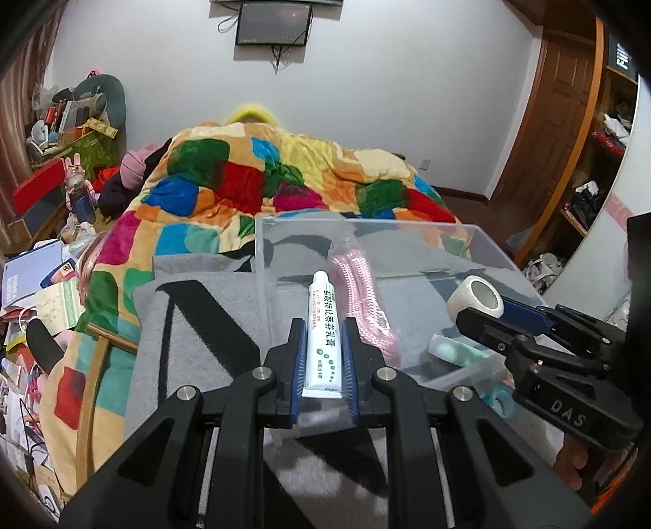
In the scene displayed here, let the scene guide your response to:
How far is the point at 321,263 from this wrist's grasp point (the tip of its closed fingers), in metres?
0.12

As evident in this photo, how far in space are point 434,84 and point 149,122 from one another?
1.95m

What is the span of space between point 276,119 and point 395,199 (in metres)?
1.15

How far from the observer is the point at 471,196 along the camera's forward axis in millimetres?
2091

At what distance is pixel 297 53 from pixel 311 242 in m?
1.49

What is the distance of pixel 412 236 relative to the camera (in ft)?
0.81

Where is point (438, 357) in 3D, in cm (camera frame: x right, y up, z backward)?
(10.2, -8.5, -19.9)

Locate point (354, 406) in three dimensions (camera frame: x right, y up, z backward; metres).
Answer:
(0.009, -0.044, -0.068)

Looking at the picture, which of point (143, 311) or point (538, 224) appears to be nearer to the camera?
point (143, 311)

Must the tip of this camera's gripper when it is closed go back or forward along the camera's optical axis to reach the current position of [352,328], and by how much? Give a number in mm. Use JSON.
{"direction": "back", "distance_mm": 24}

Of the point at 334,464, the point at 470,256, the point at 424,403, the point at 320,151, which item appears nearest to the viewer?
the point at 424,403

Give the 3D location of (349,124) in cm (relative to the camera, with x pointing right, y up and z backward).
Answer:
(16.1, 93.0, -149.3)

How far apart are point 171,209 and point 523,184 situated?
2.41m

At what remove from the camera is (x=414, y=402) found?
61 millimetres

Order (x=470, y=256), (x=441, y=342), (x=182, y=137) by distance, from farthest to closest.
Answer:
(x=182, y=137) → (x=470, y=256) → (x=441, y=342)

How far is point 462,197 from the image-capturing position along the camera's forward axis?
6.840ft

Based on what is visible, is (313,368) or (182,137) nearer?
(313,368)

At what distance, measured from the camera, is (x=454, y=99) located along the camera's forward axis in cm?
140.0

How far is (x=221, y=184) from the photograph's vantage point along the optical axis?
547 millimetres

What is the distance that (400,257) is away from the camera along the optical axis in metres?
0.27

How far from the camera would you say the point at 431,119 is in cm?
152.0

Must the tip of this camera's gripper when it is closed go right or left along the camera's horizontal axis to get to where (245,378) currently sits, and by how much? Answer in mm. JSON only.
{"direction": "left", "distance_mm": 26}

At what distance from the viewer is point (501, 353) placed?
0.347 ft

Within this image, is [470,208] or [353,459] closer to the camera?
[353,459]

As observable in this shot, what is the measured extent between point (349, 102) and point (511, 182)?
63.28 inches

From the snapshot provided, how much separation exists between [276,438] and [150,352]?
0.410ft

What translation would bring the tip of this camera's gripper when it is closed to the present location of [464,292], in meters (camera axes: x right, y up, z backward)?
(0.092, 0.015, -0.016)
